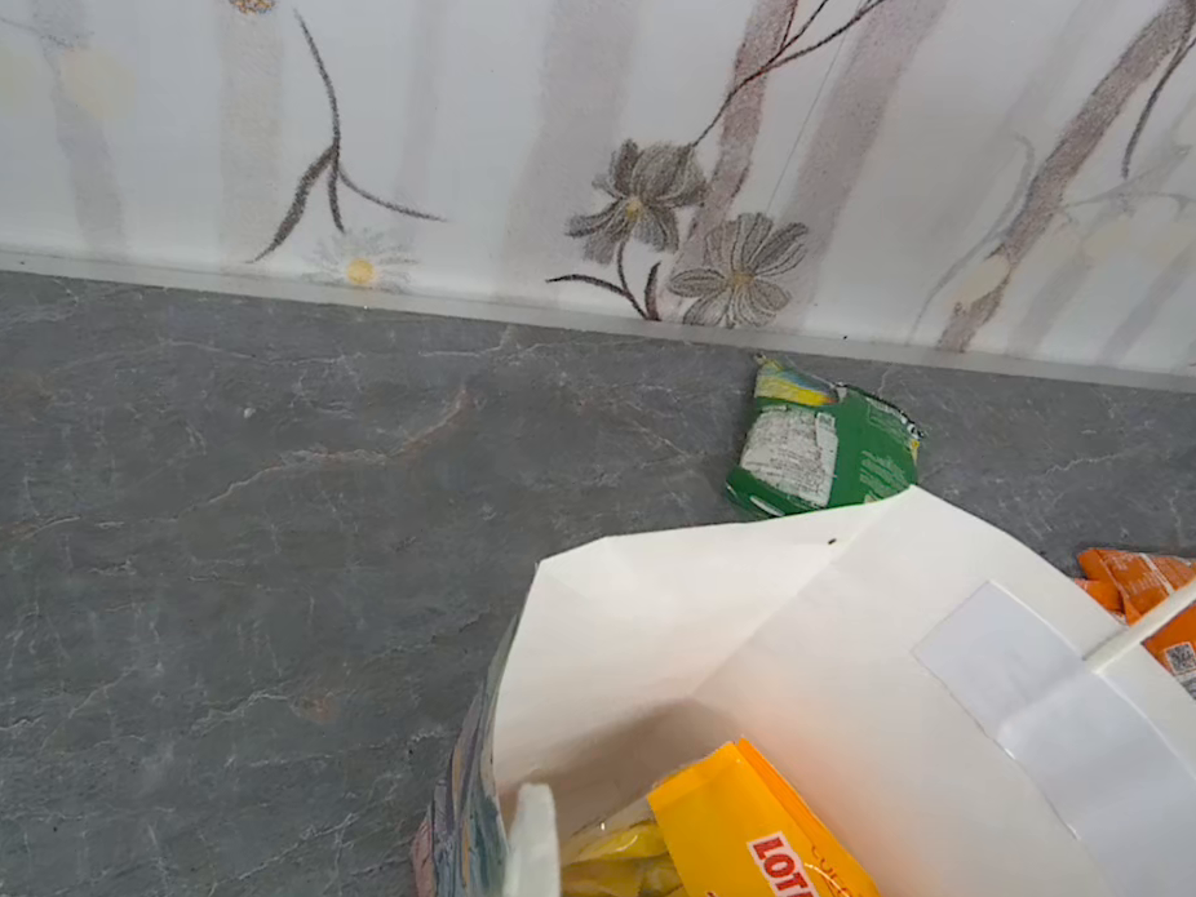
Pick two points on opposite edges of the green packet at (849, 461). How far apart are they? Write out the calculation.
True size: about 11.6 cm
Edge pixels: (749, 432), (915, 481)
Size in pixels = sqrt((915 - 749)^2 + (481 - 432)^2) = 173 px
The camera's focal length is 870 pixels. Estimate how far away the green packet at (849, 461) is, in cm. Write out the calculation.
Depth = focal length * true size / size in pixels = 870 * 11.6 / 173 = 58.3 cm
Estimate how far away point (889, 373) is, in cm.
68.0
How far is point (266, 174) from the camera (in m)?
0.561
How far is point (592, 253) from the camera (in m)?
0.636
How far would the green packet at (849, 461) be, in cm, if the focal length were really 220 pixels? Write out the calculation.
Depth = focal length * true size / size in pixels = 220 * 11.6 / 173 = 14.8 cm
